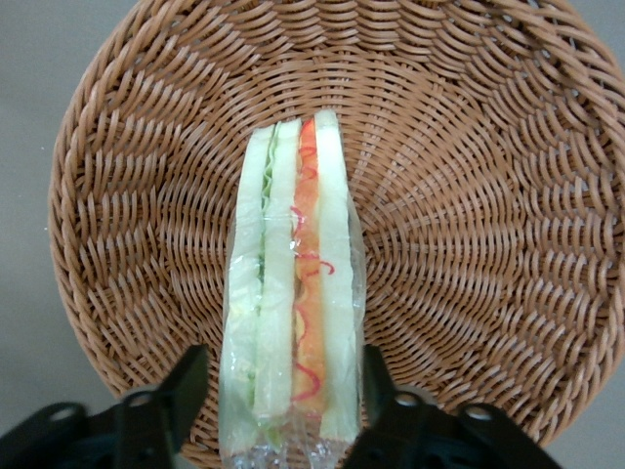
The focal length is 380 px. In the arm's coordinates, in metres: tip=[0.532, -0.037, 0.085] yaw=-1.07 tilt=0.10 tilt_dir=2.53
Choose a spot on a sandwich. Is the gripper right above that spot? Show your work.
Sandwich: pixel (289, 292)
Spot straight below the gripper: (287, 361)
Error right in the image ≈ 0.005 m
Error up in the image ≈ 0.037 m
Image right, in the arm's axes = (cos(yaw), sin(yaw)) = (cos(-1.07), sin(-1.07)) = (0.480, -0.877)
Image up, in the arm's axes = (-sin(yaw), cos(yaw)) = (0.877, 0.480)
Move = error right × image right + error up × image up = 0.005 × (0.480, -0.877) + 0.037 × (0.877, 0.480) = (0.035, 0.013) m
New position = tip + move = (0.532, -0.037) + (0.035, 0.013) = (0.567, -0.024) m
Distance to move = √(0.035² + 0.013²) = 0.037 m
Lined up (within 0.02 m)? 0.037 ≥ 0.02, so no
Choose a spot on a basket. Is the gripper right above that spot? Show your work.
Basket: pixel (488, 195)
Spot straight below the gripper: (287, 361)
Error right in the image ≈ 0.104 m
Error up in the image ≈ 0.065 m
Image right, in the arm's axes = (cos(yaw), sin(yaw)) = (cos(-1.07), sin(-1.07)) = (0.480, -0.877)
Image up, in the arm's axes = (-sin(yaw), cos(yaw)) = (0.877, 0.480)
Move = error right × image right + error up × image up = 0.104 × (0.480, -0.877) + 0.065 × (0.877, 0.480) = (0.107, -0.060) m
New position = tip + move = (0.532, -0.037) + (0.107, -0.060) = (0.639, -0.097) m
Distance to move = √(0.107² + (-0.060)²) = 0.123 m
Lined up (within 0.02 m)? 0.123 ≥ 0.02, so no
